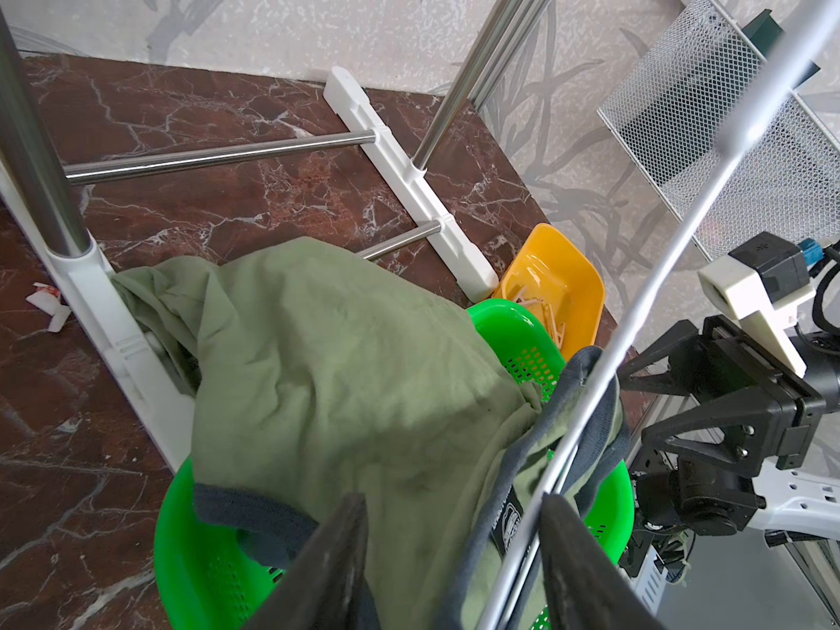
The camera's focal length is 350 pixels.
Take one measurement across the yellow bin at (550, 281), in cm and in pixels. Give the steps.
Real size ≈ 17.5 cm
Edge pixels: (516, 255), (598, 325)
Size in the image = √((598 − 516)² + (325 − 255)²) = 108 px
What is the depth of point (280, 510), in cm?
20.8
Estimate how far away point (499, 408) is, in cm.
28.9
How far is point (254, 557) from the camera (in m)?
0.248
